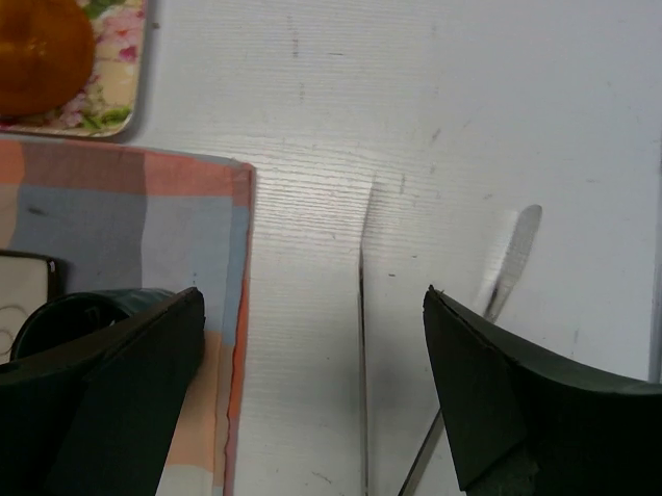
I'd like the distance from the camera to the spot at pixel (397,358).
around 0.303 metres

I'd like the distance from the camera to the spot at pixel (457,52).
around 0.309 metres

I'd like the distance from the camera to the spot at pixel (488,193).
around 0.304 metres

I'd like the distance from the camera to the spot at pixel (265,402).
around 0.307 metres

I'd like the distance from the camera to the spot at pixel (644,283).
around 0.296 metres

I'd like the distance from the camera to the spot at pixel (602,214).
around 0.299 metres

